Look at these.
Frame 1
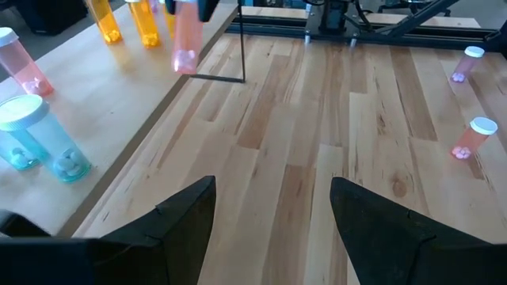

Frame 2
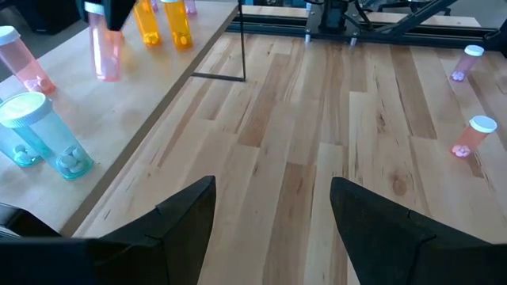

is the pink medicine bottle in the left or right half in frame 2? Right
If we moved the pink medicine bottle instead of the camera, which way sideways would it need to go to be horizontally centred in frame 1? Left
